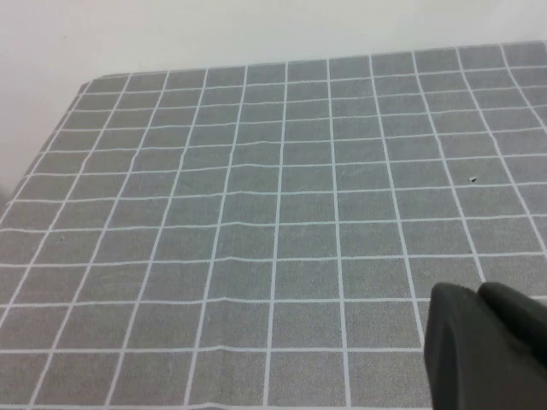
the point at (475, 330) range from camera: 9 centimetres
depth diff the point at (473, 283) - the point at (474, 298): 25 centimetres
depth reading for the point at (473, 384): 8 centimetres
